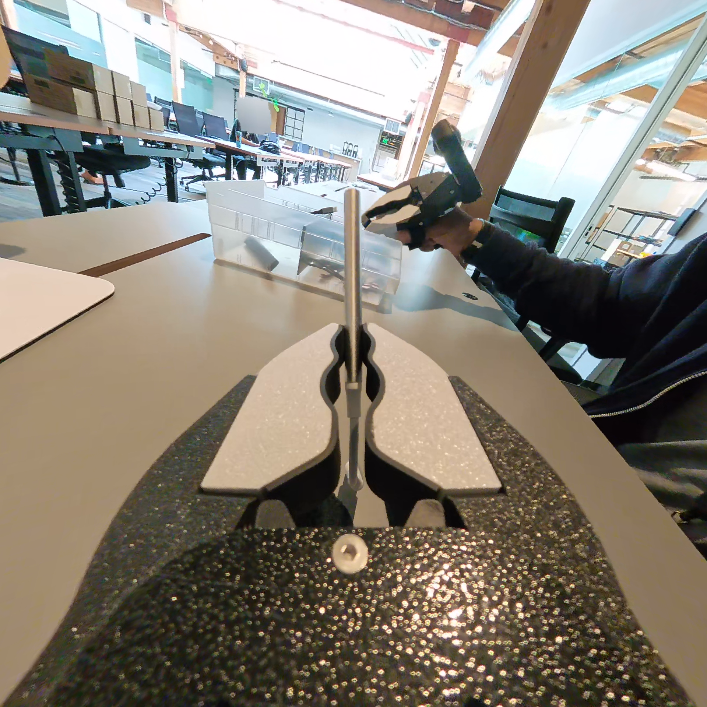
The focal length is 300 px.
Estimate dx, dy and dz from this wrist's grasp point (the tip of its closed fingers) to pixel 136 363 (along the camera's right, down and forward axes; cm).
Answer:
(-17.3, 1.9, 9.5)

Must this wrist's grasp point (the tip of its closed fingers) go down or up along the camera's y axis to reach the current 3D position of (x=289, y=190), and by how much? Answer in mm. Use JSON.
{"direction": "up", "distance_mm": 303}

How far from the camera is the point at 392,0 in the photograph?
442.0 centimetres

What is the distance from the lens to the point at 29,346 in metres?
0.22

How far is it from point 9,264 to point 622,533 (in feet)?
1.95

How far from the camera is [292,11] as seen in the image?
15.871ft

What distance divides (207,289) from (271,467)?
0.36 meters

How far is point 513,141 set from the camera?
143.9 cm

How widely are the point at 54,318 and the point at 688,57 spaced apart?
12.064 feet

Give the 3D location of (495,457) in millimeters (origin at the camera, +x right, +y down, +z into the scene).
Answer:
(33, 24, 69)

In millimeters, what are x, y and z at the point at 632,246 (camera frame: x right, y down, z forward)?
(3322, -1277, 3529)

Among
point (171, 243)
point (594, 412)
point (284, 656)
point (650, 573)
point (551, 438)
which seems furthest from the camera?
point (171, 243)

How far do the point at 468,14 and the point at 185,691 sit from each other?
686.8 cm

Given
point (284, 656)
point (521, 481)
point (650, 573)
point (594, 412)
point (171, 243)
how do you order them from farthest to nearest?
point (171, 243)
point (594, 412)
point (650, 573)
point (521, 481)
point (284, 656)

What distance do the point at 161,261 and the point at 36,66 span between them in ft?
8.71

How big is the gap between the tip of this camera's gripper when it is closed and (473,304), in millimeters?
518

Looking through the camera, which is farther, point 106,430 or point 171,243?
point 171,243

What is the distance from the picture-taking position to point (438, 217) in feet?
1.49

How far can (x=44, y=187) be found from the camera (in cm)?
172.1

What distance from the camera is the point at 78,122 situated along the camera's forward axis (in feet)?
4.97

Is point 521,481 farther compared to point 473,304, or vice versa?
point 473,304

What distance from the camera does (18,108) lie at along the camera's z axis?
1328 millimetres

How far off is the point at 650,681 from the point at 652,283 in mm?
532

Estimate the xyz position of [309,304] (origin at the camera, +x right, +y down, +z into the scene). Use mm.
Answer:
(-60, -67, 405)

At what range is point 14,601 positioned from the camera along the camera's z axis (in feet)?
0.38

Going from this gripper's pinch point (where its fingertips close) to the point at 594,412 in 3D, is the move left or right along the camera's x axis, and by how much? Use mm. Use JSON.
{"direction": "right", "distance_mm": 305}

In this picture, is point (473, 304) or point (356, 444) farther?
point (473, 304)
